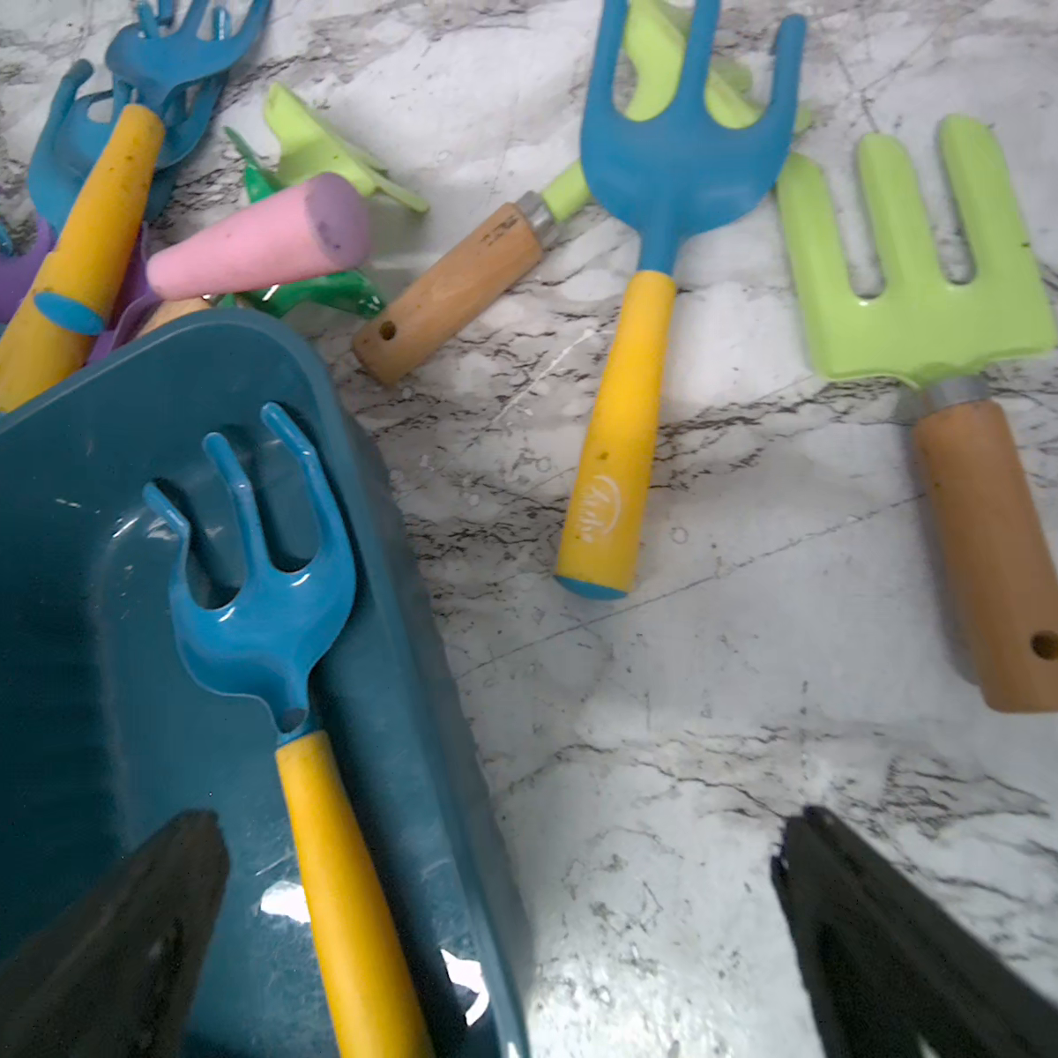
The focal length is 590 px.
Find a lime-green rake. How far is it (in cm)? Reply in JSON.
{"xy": [931, 328], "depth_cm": 19.3}
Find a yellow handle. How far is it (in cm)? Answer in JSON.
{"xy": [361, 960], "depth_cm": 17.9}
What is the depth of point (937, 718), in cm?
17.7
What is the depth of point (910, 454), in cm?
19.5
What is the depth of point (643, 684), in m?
0.20
